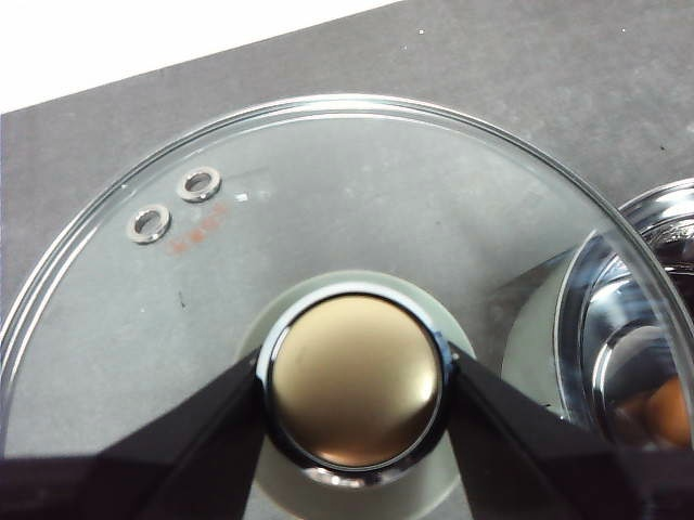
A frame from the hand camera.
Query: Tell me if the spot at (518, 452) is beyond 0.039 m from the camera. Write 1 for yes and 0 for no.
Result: 1
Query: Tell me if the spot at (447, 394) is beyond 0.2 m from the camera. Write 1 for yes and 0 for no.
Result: 0
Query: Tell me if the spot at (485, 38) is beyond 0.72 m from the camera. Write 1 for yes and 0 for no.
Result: 0
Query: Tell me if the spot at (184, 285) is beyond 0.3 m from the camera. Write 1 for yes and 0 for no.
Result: 1
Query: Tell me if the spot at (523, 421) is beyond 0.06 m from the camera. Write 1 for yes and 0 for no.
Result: 1
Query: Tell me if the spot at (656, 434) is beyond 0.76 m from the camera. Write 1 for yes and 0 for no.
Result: 0
